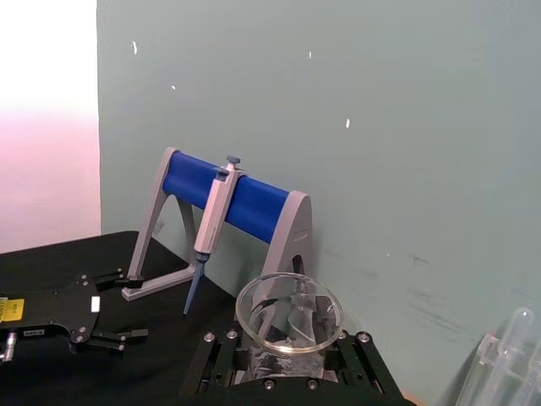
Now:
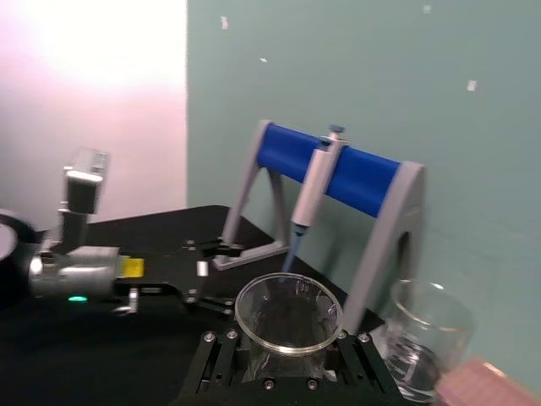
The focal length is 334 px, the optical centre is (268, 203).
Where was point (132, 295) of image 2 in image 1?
[9, 341]
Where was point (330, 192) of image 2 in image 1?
[229, 219]
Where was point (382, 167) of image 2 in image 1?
[274, 196]
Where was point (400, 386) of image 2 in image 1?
hidden
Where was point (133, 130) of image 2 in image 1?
[37, 153]
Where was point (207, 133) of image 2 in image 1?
[120, 156]
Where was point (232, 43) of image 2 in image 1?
[143, 68]
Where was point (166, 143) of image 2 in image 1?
[76, 166]
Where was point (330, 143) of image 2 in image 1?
[226, 173]
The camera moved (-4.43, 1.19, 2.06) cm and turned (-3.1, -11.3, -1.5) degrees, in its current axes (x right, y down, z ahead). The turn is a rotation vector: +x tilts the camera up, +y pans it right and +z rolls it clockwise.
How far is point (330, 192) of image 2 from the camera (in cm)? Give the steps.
Same point in image 1: (229, 219)
Lens distortion: small
With the camera's turn undone = (229, 219) rotated by (3.1, 11.3, 1.5) degrees = (295, 201)
Parallax in x = 295 - 330 = -35 px
Pixels from centre = 295 - 268 = 27 px
Depth = (focal length · move right - pixels from centre · move ahead) / parallax = (334 · (-4.43) - 27 · 2.06) / (-35) = (-1479.62 - 55.62) / (-35) = -1535.24 / (-35) = 43.9 cm
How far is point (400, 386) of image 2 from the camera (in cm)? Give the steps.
Same point in image 1: hidden, so can't triangulate
Depth ≈ 39.9 cm
